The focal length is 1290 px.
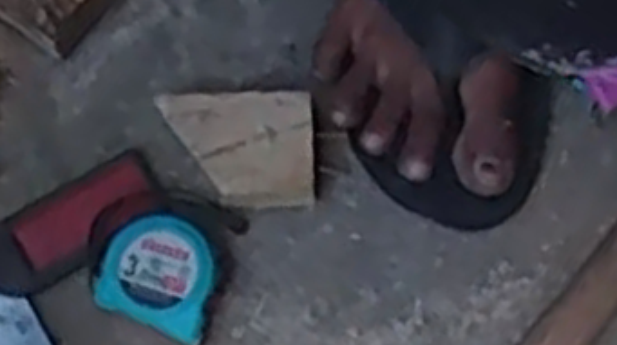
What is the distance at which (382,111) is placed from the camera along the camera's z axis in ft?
2.202

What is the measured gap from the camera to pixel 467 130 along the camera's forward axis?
0.663 meters

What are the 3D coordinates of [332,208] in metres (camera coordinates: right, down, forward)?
(0.013, 0.019, 0.685)

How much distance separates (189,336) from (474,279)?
0.150 metres

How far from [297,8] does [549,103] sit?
14.8 cm

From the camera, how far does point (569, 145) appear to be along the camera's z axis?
2.246 feet

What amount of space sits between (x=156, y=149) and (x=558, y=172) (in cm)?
21.6

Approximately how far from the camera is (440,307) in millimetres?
668

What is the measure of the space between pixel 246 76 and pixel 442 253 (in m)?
0.143

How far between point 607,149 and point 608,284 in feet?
0.254

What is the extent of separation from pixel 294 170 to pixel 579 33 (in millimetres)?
362

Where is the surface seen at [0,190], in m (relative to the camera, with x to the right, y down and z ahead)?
(-0.163, 0.010, 0.701)

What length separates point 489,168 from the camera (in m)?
0.661

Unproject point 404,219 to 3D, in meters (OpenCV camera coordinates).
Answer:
(0.051, 0.025, 0.680)

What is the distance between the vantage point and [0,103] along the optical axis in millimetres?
709

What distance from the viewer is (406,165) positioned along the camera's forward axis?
0.668 m

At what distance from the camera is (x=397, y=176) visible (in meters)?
0.669

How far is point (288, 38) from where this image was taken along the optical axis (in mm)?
706
